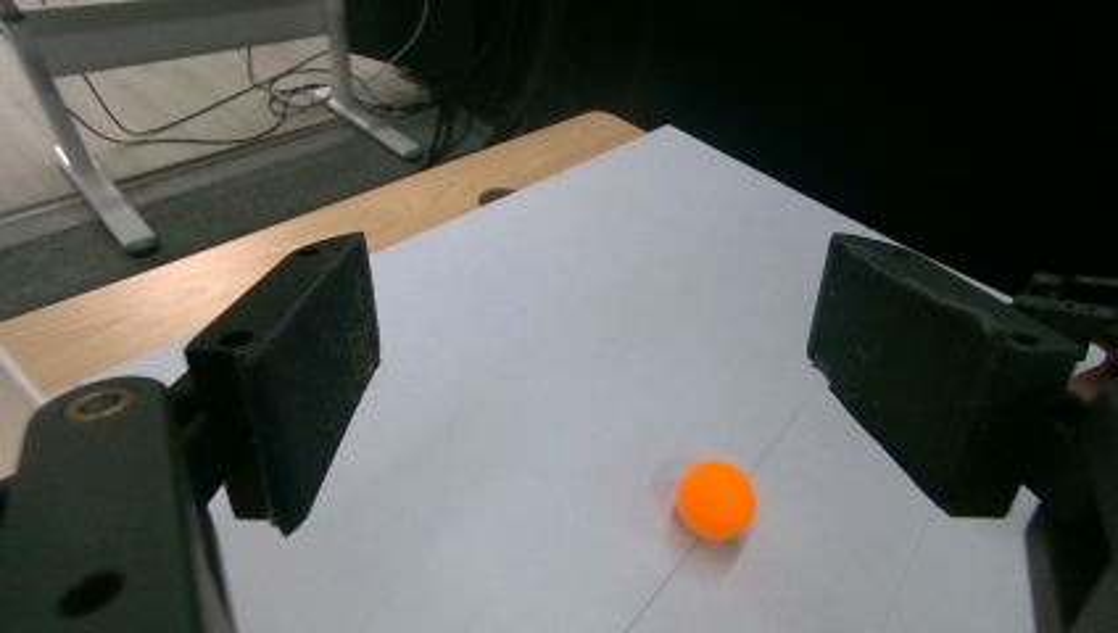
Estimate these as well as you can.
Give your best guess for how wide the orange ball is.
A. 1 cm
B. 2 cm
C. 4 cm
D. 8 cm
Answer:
C
